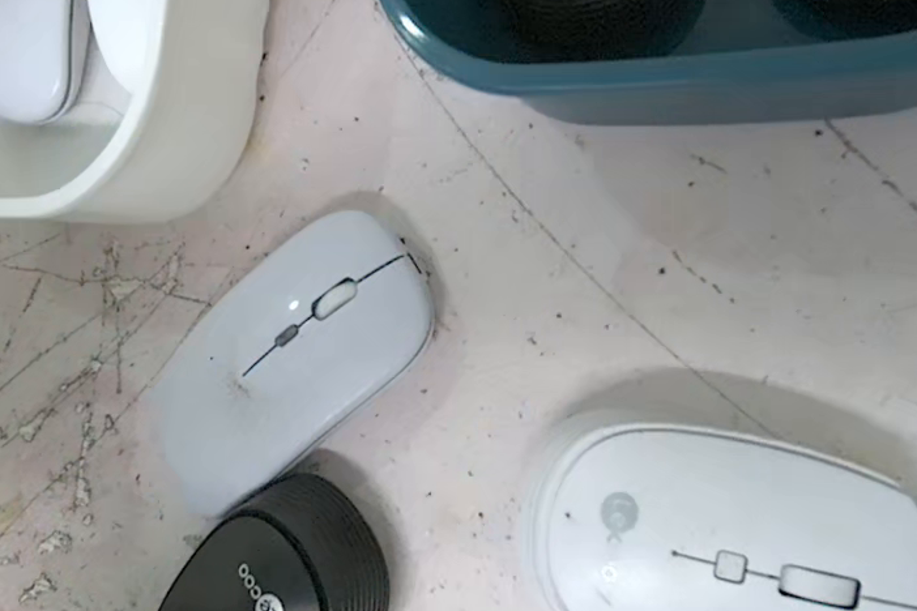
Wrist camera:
Give the true size of the slim white mouse at column 320, row 325 along its longest axis. Measure in millimeters.
105 mm.
I'd like to know the width of the slim white mouse at column 320, row 325. Measure in millimeters.
55 mm.
